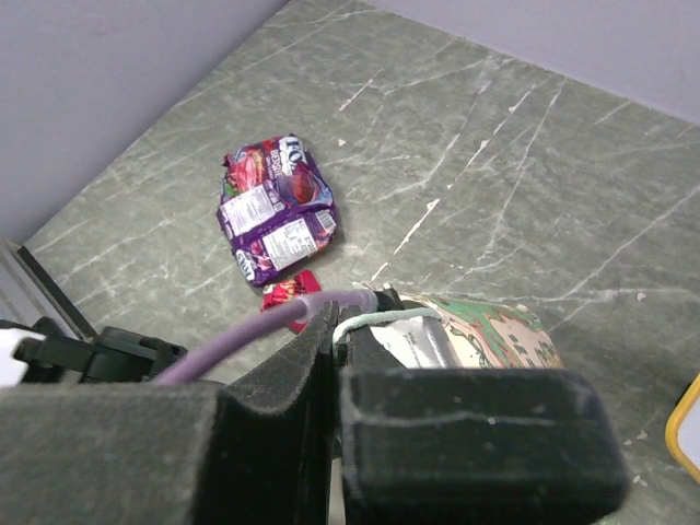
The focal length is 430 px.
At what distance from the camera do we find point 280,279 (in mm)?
565

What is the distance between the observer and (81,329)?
0.596 metres

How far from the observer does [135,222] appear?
2.164 ft

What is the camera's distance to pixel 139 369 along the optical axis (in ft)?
0.775

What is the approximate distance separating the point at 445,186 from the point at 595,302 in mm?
232

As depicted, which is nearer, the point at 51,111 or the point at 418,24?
the point at 51,111

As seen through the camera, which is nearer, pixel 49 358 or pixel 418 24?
pixel 49 358

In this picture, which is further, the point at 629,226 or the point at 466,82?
the point at 466,82

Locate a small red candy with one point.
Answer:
(288, 293)

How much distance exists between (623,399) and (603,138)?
0.335 m

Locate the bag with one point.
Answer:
(509, 334)

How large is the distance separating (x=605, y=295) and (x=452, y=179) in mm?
235

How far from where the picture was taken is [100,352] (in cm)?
22.8

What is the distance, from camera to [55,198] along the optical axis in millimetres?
716

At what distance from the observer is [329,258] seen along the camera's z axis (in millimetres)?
567

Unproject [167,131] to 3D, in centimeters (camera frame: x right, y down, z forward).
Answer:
(-32.7, -21.9, 73.3)

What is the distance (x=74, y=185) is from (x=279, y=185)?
411 millimetres

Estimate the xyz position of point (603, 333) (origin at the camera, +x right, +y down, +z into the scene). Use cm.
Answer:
(26.6, 8.0, 46.4)

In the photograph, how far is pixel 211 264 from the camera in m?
0.600
